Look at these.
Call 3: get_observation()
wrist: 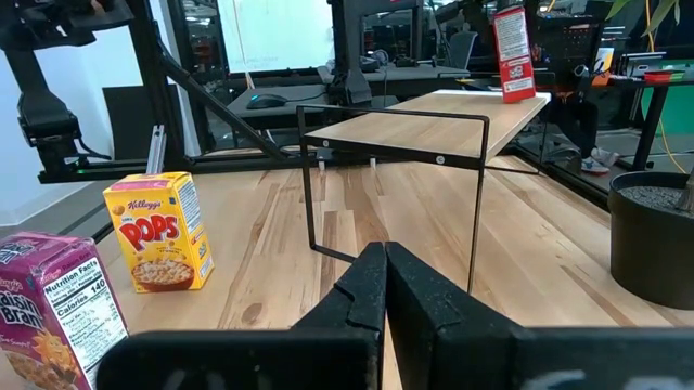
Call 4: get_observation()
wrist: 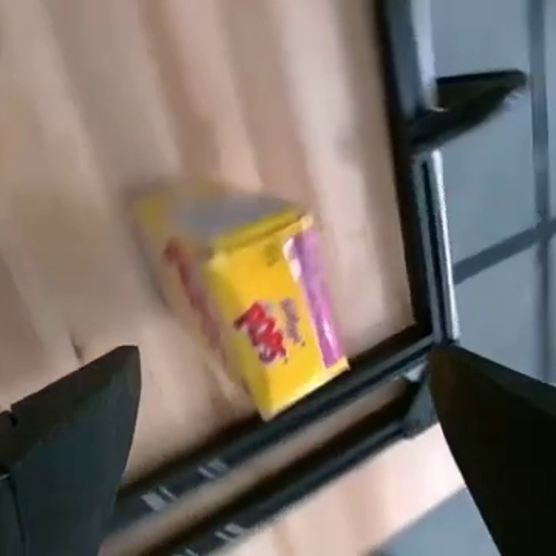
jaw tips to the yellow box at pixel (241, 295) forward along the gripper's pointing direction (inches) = 2.4
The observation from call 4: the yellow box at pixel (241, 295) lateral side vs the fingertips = left
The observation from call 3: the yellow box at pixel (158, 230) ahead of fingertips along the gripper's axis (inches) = 8.7
